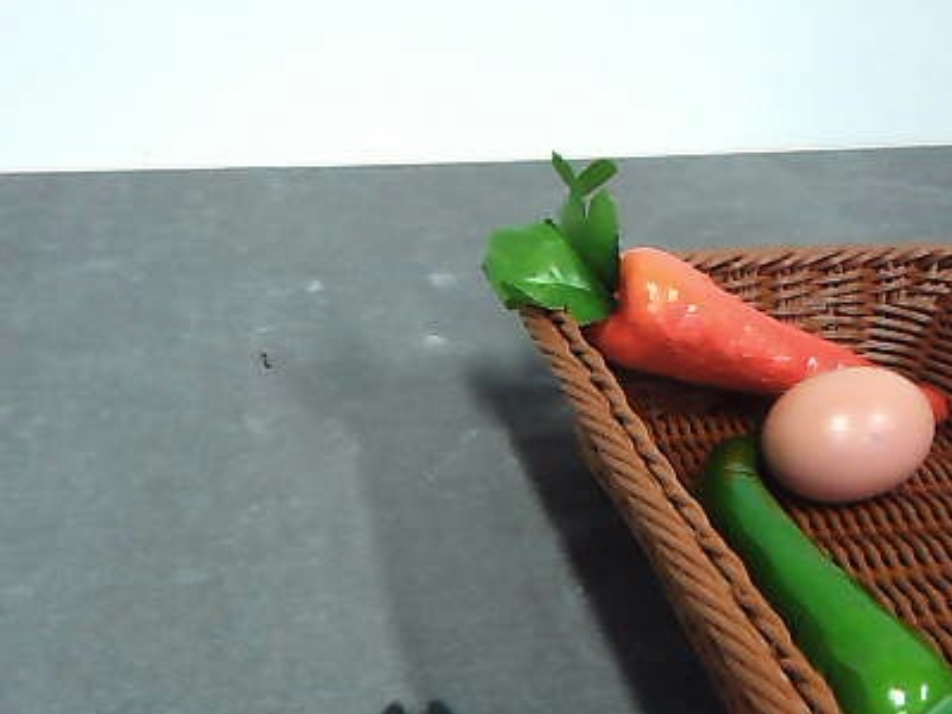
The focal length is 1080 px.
right or left: to end up in the horizontal centre of the frame, which way does the pinkish-tan egg move?
Left.

Which direction on screen, down or up, brings the pinkish-tan egg to the green pepper?
Down.

With the gripper camera view in mind, would the pinkish-tan egg be wider than 2.5 cm?
Yes.

In which direction, left or right, would the green pepper need to slide to be horizontally centred in this wrist-camera image?
Left.

